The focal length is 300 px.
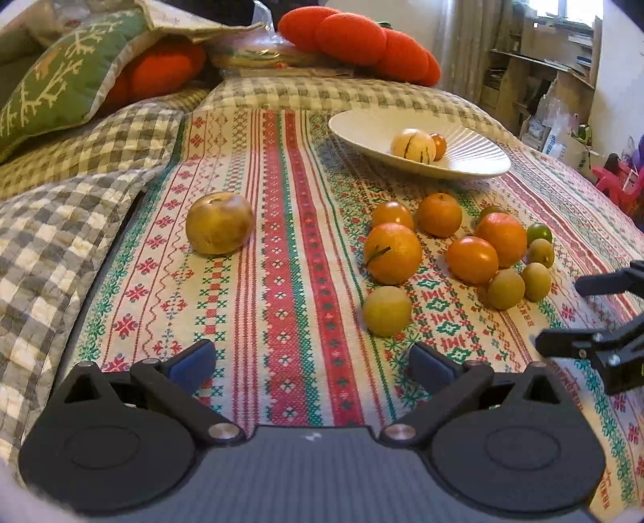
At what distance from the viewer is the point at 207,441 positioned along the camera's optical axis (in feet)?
0.19

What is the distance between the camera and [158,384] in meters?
0.08

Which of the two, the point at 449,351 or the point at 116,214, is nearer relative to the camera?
the point at 449,351

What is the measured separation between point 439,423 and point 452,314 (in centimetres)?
12.3

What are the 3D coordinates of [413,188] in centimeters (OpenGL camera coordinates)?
(10.0, 8.5, -27.6)

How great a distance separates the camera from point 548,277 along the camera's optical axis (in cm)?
16.9

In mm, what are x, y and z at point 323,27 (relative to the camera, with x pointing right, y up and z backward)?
(19, 448, -404)

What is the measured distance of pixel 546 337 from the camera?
0.14m

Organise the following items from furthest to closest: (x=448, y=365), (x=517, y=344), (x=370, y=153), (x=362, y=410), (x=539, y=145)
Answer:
(x=539, y=145) > (x=370, y=153) > (x=517, y=344) > (x=362, y=410) > (x=448, y=365)

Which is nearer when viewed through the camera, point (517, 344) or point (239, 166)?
point (517, 344)

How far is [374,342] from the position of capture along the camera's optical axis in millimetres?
158

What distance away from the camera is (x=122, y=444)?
0.05 m

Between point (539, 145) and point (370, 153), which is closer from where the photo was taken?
point (370, 153)

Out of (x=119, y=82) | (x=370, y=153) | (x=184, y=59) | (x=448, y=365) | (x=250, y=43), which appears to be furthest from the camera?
(x=250, y=43)

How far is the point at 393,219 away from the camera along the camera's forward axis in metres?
0.20

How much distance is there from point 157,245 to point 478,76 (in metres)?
2.58

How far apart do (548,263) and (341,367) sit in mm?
194

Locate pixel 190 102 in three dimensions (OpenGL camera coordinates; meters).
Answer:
(-0.227, 0.321, -0.458)

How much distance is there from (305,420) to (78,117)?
16.80 inches

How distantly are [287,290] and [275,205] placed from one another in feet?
0.33

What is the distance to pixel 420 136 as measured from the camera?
0.28m

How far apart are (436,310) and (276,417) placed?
0.369ft

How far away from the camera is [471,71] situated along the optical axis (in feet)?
5.45
